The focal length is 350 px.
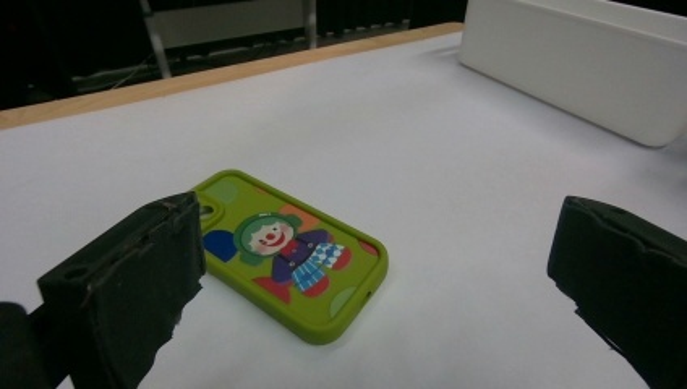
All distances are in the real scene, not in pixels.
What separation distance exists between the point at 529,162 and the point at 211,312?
0.288 meters

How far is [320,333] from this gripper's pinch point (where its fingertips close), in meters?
0.095

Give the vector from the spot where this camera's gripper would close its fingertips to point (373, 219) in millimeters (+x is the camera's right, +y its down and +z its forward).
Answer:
(12, 11, 144)

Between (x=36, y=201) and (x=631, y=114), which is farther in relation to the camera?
(x=631, y=114)

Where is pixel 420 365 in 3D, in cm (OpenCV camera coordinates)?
(3.9, 8.8, 18.0)

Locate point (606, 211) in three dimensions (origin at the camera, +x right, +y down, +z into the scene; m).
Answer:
(0.057, 0.004, 0.076)

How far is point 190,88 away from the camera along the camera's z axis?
445 mm

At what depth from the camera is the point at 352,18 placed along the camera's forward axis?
2.504 m

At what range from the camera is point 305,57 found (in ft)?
1.778

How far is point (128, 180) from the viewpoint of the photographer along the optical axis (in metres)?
0.281

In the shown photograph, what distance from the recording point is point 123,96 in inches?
16.87

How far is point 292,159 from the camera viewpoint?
1.016 ft

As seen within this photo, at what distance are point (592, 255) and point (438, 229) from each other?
178 mm

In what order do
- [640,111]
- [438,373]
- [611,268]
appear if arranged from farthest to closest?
[640,111], [438,373], [611,268]

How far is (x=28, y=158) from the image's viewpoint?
29.9 cm

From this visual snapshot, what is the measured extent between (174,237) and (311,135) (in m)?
0.274

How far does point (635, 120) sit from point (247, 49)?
2185 mm

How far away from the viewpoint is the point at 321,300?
194 mm

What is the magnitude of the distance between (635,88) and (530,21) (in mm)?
127

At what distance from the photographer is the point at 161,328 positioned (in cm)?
7.3

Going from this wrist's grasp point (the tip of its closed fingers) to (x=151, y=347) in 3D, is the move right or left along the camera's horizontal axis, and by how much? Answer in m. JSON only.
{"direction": "left", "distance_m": 0.048}

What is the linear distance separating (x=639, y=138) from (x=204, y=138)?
1.379 feet

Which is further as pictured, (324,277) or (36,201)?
(36,201)

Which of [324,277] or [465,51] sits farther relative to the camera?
[465,51]

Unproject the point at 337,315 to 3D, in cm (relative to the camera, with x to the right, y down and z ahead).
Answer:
(-0.3, 6.4, 18.7)

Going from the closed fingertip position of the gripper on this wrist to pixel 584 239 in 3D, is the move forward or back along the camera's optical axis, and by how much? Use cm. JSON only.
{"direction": "back", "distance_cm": 3.6}

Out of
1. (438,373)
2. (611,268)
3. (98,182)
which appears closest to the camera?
(611,268)
